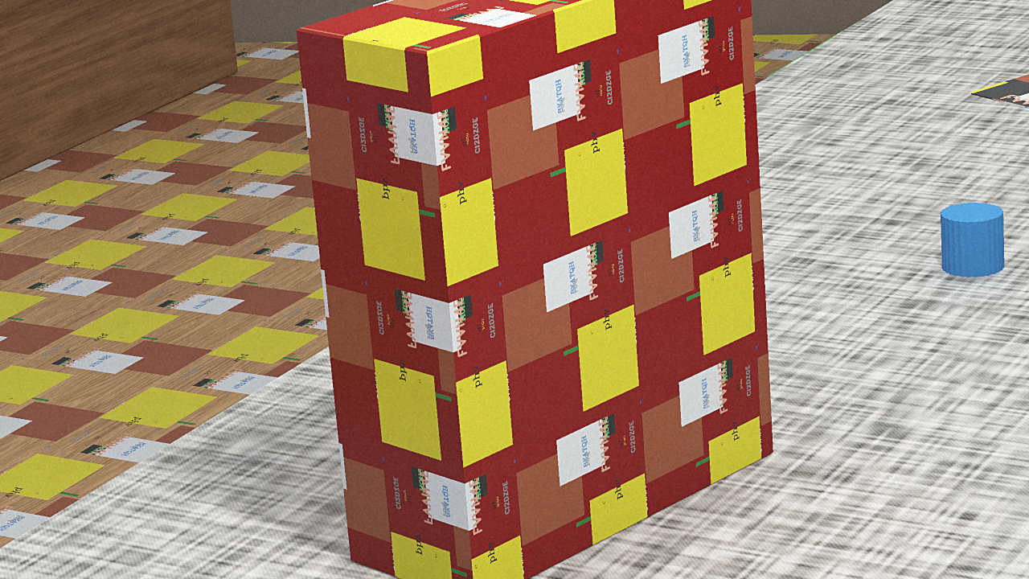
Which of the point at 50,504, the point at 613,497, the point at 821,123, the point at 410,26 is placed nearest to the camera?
the point at 410,26

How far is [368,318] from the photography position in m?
1.009

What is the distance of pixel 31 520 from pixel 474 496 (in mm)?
1849

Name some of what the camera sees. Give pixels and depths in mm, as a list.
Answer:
- cap [972,240]: 1290 mm

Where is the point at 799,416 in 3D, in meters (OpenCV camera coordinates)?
(0.114, 0.051, 1.157)

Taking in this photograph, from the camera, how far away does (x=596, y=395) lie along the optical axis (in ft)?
3.415

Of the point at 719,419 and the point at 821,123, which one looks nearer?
the point at 719,419

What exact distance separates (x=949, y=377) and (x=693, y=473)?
5.88 inches

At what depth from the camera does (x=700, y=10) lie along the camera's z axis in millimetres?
1043

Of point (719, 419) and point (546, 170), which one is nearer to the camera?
point (546, 170)

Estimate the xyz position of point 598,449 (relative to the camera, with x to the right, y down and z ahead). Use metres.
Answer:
(0.030, 0.058, 1.047)

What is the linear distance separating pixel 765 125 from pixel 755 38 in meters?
2.766

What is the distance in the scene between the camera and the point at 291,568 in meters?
1.056

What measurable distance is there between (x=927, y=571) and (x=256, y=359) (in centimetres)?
218.8

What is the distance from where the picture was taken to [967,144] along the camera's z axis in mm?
1484

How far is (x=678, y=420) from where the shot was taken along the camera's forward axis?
1077 millimetres

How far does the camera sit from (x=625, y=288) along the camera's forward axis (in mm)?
1042

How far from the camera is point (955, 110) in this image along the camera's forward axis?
1.542 m
